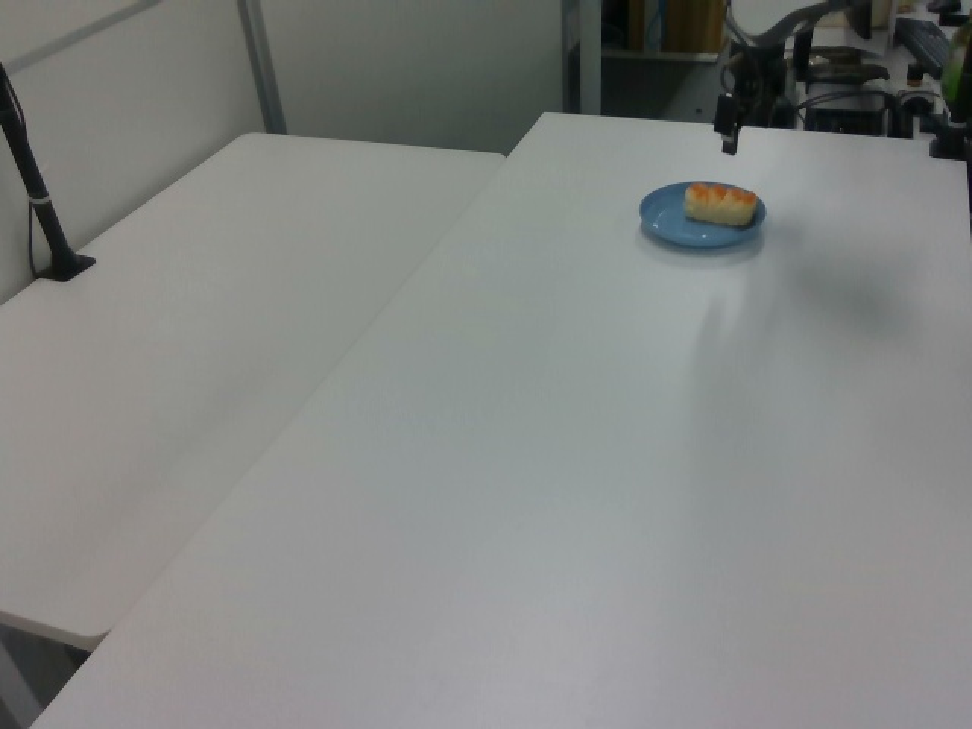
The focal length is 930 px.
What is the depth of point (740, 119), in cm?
135.0
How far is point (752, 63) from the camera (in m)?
1.29
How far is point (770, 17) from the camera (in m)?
1.11
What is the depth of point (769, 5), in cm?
109.9
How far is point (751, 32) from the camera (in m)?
1.14
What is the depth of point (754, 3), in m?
1.11
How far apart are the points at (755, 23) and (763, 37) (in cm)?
2.1
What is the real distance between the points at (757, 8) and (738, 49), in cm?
18.8
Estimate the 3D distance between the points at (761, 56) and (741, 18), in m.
0.17
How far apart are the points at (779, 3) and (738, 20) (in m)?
0.06
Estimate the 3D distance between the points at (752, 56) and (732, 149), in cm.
14.3
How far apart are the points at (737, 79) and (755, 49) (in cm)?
4.7
